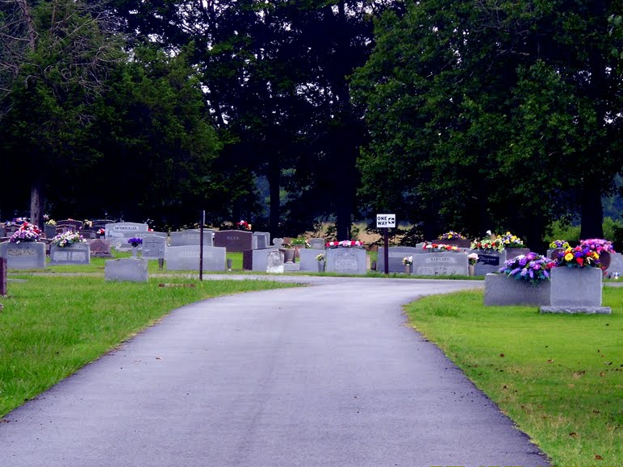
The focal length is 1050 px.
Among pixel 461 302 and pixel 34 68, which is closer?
pixel 461 302

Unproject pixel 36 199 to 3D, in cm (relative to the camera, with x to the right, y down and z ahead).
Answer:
(-1385, -171, 5307)

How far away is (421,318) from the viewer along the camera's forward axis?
19.4m

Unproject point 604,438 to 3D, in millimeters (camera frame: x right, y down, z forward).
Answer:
(2388, 1669, 8559)

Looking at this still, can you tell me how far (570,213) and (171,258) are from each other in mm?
29230

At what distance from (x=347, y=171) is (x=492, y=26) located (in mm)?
23653

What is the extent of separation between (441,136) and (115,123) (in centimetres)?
2022

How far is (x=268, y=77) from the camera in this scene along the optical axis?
2547 inches

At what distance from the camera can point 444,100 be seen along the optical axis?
4408 cm

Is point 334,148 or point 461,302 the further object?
point 334,148

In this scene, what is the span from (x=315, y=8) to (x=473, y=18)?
73.6 feet

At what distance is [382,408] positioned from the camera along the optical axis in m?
9.98

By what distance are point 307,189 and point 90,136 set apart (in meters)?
18.1

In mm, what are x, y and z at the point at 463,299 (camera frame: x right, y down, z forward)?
(3540, 1540, 24491)

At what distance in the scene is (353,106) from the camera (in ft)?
206

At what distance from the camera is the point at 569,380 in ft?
39.5

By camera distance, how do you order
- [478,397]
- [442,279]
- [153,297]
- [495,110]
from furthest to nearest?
[495,110]
[442,279]
[153,297]
[478,397]

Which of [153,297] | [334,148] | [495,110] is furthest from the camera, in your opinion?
[334,148]

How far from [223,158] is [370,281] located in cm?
3493

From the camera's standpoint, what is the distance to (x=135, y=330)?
17.1 metres

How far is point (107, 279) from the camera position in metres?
29.8

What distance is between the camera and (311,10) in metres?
63.6

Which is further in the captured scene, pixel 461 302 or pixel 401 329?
pixel 461 302
